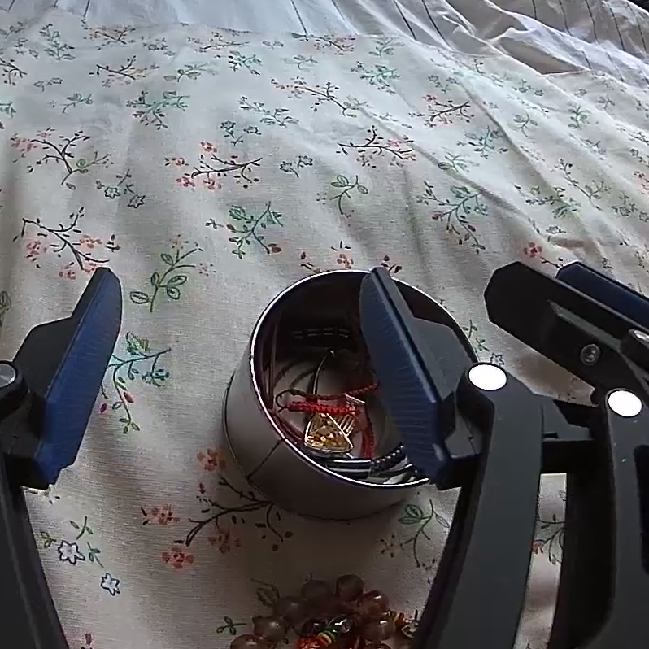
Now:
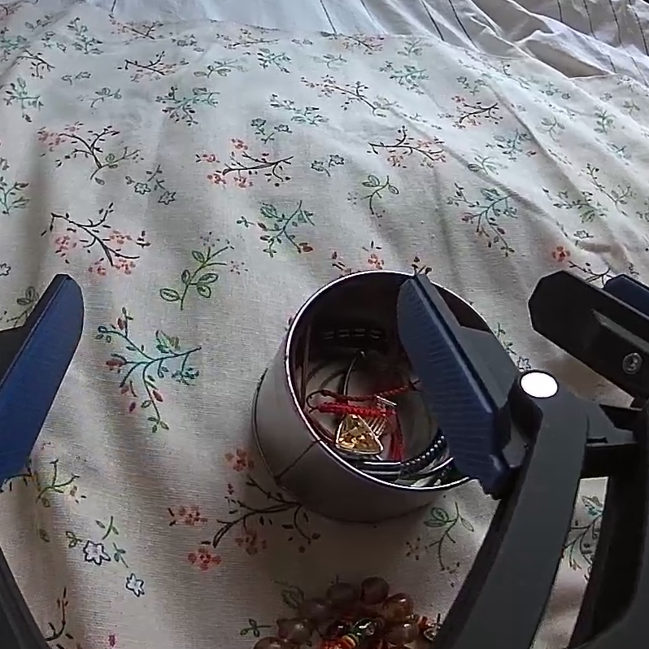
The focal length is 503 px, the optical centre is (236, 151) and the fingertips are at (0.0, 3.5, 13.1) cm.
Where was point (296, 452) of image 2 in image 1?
[264, 451]
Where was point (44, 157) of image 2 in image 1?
[16, 163]
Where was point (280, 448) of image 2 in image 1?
[250, 448]
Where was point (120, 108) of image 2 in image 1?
[91, 113]
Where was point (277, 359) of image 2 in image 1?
[245, 359]
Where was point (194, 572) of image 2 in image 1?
[169, 571]
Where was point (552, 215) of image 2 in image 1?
[524, 211]
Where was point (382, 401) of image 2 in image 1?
[351, 399]
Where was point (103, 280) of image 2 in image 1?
[73, 284]
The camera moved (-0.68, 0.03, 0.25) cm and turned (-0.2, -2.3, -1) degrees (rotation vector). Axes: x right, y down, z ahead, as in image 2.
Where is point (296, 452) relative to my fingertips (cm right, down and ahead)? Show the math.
In image 1: (264, 451)
Lens distortion: too large to triangulate
Estimated depth ~ 15.1 cm
Right of the camera ~ 2.1 cm
Down from the camera ~ 10.5 cm
From the fingertips = (right, down, depth) - fingertips = (2.1, 10.5, 15.1) - (0.0, 3.5, 13.1) = (2.1, 7.0, 2.0) cm
Between the fingers? no
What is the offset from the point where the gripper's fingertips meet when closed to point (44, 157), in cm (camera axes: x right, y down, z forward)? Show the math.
In image 1: (16, 163)
Lens distortion: too large to triangulate
Estimated depth ~ 30.8 cm
Right of the camera ~ -12.4 cm
Down from the camera ~ 0.4 cm
From the fingertips = (right, down, depth) - fingertips = (-12.4, 0.4, 30.8) - (0.0, 3.5, 13.1) = (-12.4, -3.1, 17.7) cm
Between the fingers? no
